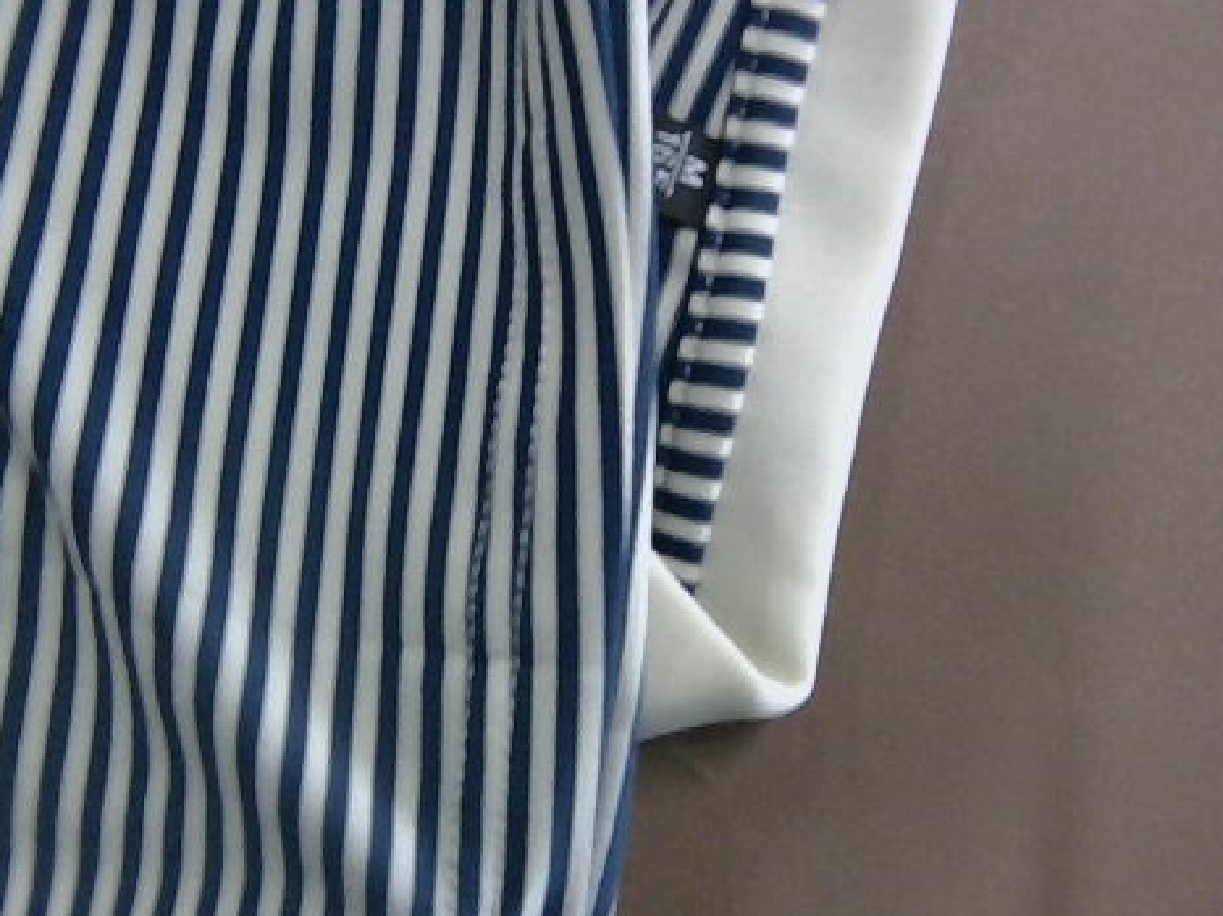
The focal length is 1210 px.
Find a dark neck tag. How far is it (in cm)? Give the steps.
Position in the image: (683, 153)
Opposite edges: (681, 223), (688, 127)
Apparent size = sqrt((688 - 681)^2 + (223 - 127)^2) = 96 px
Actual size ≈ 1.5 cm
Distance from the camera = focal length * actual size / apparent size = 1210 * 1.5 / 96 = 18.9 cm
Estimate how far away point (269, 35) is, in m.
0.180
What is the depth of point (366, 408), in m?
0.178
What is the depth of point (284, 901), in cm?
17.3
